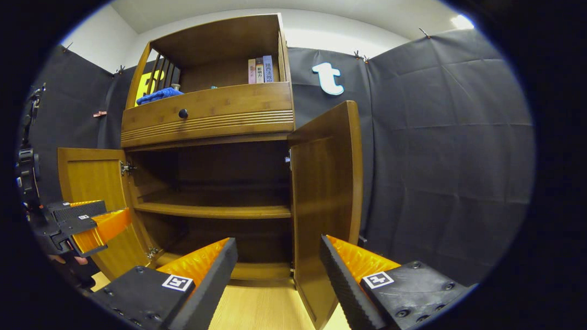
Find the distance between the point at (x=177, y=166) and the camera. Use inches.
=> 28.9 in
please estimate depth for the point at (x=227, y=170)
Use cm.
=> 77.5 cm
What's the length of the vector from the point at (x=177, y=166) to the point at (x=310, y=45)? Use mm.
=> 1271 mm
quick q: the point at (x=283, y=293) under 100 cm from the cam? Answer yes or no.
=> Yes
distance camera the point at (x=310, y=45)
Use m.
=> 1.007 m
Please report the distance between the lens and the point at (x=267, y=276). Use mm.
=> 465 mm
